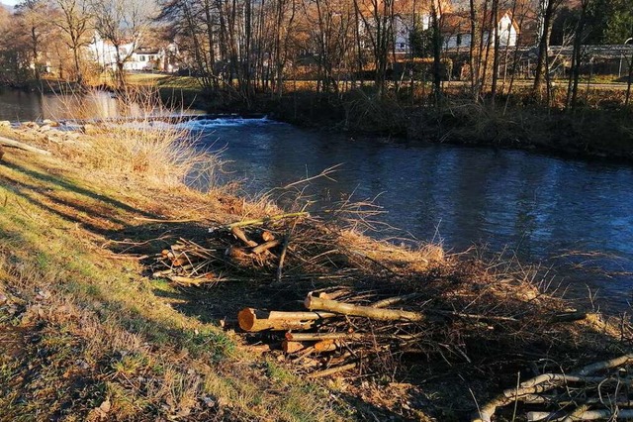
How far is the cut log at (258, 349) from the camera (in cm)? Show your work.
Edges: (244, 349), (270, 349)
Physical size ≈ 27.4 cm
Apparent size = 270 − 244 = 26 px
Focal length ≈ 540 px
Depth = focal length × physical size ÷ apparent size = 540 × 27.4 ÷ 26 = 569.1 cm
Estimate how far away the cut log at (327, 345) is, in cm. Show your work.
Edges: (313, 347), (338, 344)
Physical size ≈ 27.3 cm
Apparent size = √((338 − 313)² + (347 − 344)²) = 25 px
Depth = focal length × physical size ÷ apparent size = 540 × 27.3 ÷ 25 = 589.7 cm
